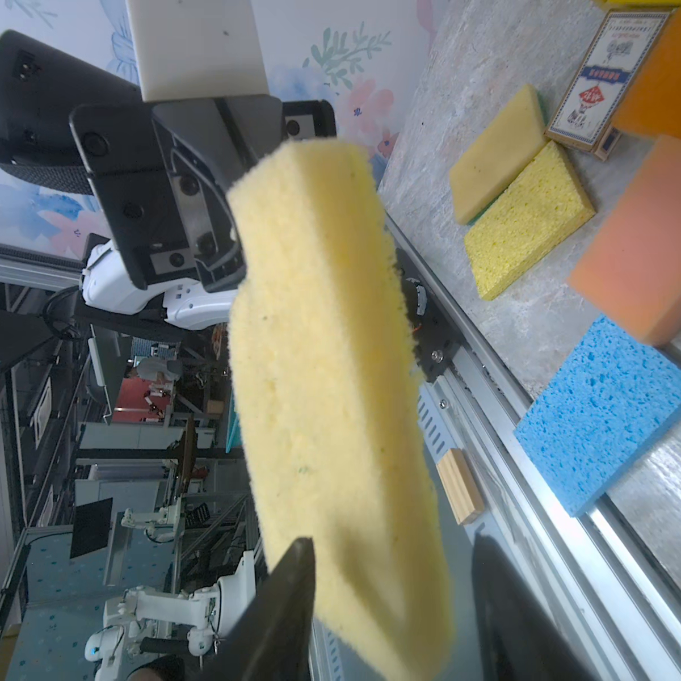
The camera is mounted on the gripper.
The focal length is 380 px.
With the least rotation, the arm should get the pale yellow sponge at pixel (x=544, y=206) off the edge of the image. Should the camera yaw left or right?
left

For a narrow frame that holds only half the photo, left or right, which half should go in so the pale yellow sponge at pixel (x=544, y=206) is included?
right

